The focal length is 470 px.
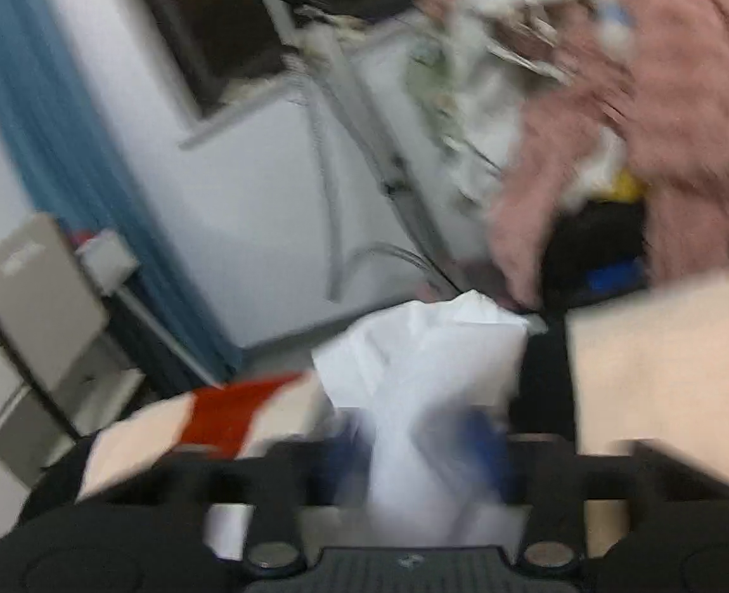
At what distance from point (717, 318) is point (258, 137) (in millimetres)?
1346

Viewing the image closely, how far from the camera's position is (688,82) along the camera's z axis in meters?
0.477

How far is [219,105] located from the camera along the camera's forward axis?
4.632 ft

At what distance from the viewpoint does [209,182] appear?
4.779 ft

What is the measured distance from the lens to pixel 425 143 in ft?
3.705

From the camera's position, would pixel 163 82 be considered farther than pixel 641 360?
Yes

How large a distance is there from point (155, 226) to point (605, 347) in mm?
1614

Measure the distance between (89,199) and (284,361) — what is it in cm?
90.9

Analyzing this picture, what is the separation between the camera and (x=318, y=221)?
145.1 centimetres

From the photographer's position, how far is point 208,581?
50 mm

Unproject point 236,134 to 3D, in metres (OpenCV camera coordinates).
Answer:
(-0.401, -0.493, 1.353)

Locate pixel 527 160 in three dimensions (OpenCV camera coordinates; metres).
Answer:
(0.265, -0.228, 0.726)

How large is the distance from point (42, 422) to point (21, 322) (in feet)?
1.138

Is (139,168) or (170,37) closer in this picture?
(170,37)

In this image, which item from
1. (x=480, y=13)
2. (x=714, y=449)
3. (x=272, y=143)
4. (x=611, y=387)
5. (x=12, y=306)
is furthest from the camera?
(x=272, y=143)

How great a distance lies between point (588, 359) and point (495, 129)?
64.3 centimetres

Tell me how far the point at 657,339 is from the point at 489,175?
0.638 metres

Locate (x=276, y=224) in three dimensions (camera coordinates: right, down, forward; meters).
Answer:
(-0.283, -0.229, 1.486)

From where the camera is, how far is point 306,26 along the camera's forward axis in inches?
35.04

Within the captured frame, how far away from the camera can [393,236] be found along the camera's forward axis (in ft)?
4.593

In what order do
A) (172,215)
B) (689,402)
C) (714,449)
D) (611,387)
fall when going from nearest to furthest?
(714,449), (689,402), (611,387), (172,215)

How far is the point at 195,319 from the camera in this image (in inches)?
65.29

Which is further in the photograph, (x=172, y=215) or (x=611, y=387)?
(x=172, y=215)
